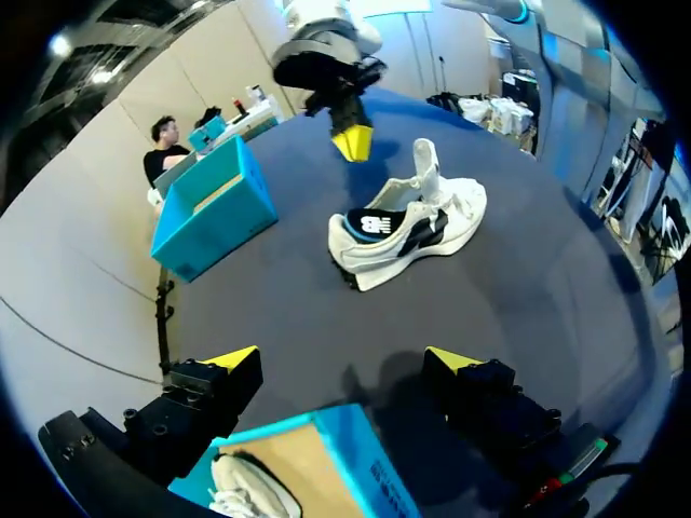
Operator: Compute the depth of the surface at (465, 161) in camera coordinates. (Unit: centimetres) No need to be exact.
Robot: 44 centimetres
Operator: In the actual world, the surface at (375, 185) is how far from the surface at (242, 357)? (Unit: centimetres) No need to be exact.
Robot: 46 centimetres
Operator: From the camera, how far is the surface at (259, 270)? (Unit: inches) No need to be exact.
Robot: 18 inches
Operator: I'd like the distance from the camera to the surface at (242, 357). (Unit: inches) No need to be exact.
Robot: 3 inches
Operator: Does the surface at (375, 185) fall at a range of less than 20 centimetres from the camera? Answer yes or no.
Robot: no
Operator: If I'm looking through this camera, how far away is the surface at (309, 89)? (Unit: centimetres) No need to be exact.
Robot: 21 centimetres
